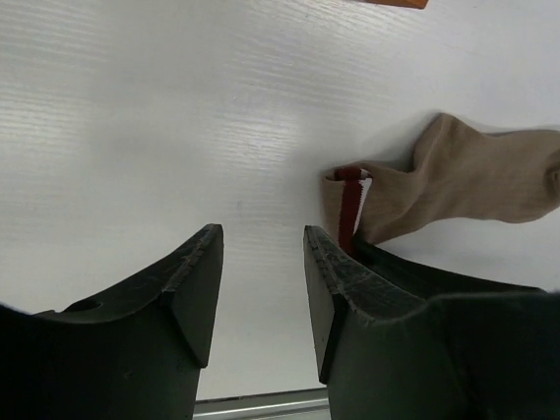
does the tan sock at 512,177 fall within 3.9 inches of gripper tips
no
